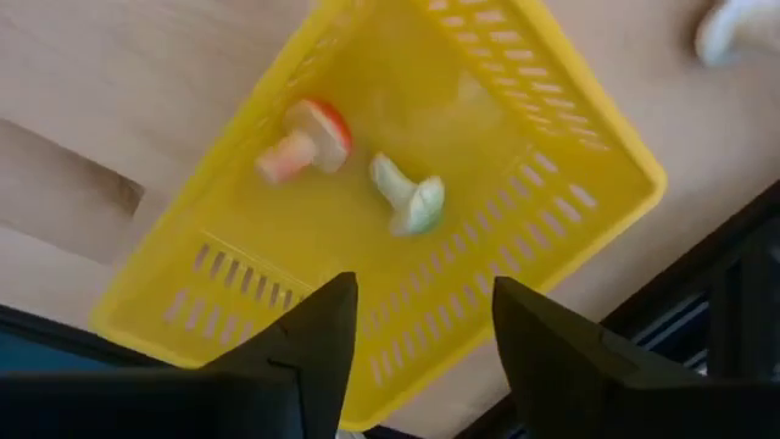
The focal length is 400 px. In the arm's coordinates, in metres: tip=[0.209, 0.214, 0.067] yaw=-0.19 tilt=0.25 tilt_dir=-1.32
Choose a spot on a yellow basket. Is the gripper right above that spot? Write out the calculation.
Yellow basket: pixel (456, 79)
Where the gripper would land: (404, 187)
Offset right in the image ~ 0.021 m
Offset up in the image ~ 0.039 m
Image right, in the arm's axes = (cos(yaw), sin(yaw)) = (cos(-0.19), sin(-0.19)) = (0.982, -0.189)
Image up, in the arm's axes = (-sin(yaw), cos(yaw)) = (0.189, 0.982)
Move = offset right * image right + offset up * image up = 0.021 * (0.982, -0.189) + 0.039 * (0.189, 0.982) = (0.028, 0.034) m
Goal = tip + move = (0.209, 0.214) + (0.028, 0.034) = (0.237, 0.248) m
Distance to move = sqrt(0.028**2 + 0.034**2) = 0.044 m
Lined up (within 0.02 m)? 0.044 >= 0.02, so no
